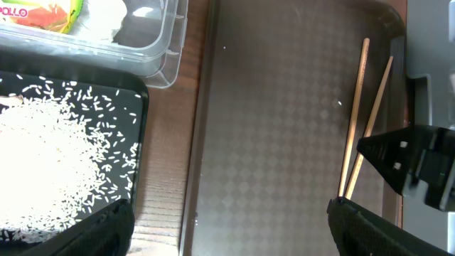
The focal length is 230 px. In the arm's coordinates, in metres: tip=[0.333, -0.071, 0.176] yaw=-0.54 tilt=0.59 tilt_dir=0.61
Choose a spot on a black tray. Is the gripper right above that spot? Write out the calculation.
Black tray: pixel (29, 66)
Where the gripper would land: (186, 168)
Error right in the image ≈ -0.159 m
Error up in the image ≈ 0.103 m
Image right, in the arm's axes = (cos(yaw), sin(yaw)) = (cos(-0.54), sin(-0.54)) = (0.858, -0.514)
Image up, in the arm's axes = (-sin(yaw), cos(yaw)) = (0.514, 0.858)
Move = error right × image right + error up × image up = -0.159 × (0.858, -0.514) + 0.103 × (0.514, 0.858) = (-0.083, 0.170) m
Target = tip + move = (0.333, -0.071) + (-0.083, 0.170) = (0.250, 0.099) m
Distance to move = √((-0.083)² + 0.170²) = 0.189 m
Lined up (within 0.02 m)? 0.189 ≥ 0.02, so no
